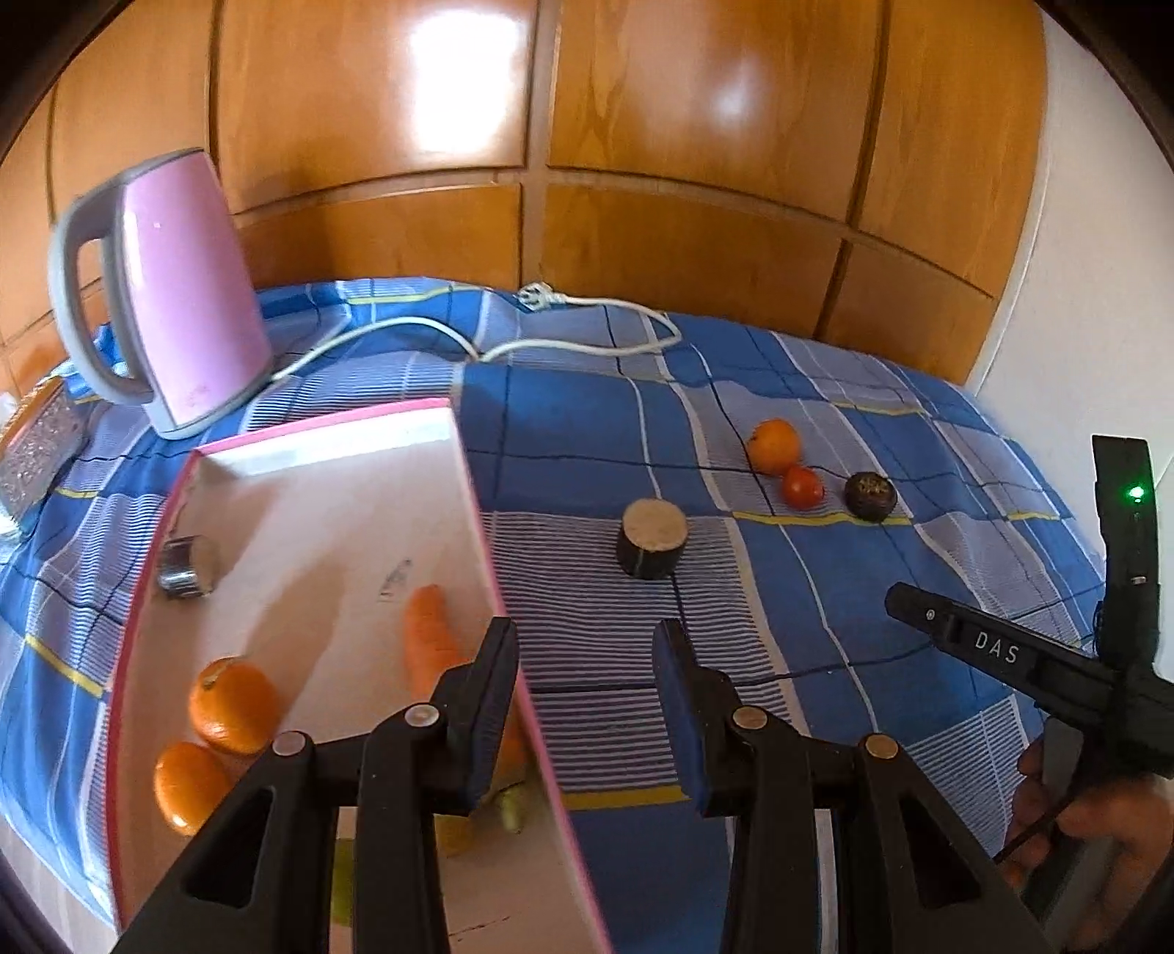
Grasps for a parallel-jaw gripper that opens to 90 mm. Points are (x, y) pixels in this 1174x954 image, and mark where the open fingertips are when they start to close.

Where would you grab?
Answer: [[598, 533], [699, 564]]

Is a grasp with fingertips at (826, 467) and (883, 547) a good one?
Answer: No

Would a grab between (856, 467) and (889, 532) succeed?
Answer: Yes

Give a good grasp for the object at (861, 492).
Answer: [[852, 466], [893, 533]]

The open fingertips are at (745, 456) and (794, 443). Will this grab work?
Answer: Yes

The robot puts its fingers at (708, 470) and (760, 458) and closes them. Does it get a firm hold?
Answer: No

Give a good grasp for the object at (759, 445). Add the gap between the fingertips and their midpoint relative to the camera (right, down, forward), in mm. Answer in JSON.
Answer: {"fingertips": [[736, 445], [806, 457]], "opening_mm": 56, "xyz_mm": [132, -41, 294]}

